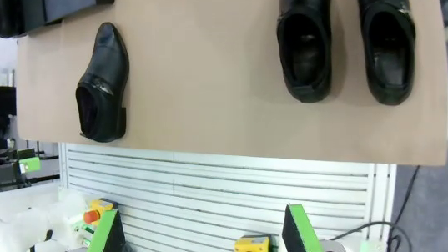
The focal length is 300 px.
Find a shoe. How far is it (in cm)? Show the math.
Position in the image: (103, 81)
Edges: (79, 80), (126, 83)
Apparent size = √((126 − 79)² + (83 − 80)²) = 47 px
Physical size ≈ 10.3 cm
Distance from the camera = focal length × physical size / apparent size = 300 × 10.3 / 47 = 65.7 cm
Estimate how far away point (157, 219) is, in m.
0.823
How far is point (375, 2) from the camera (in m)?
0.321
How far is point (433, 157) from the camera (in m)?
0.366
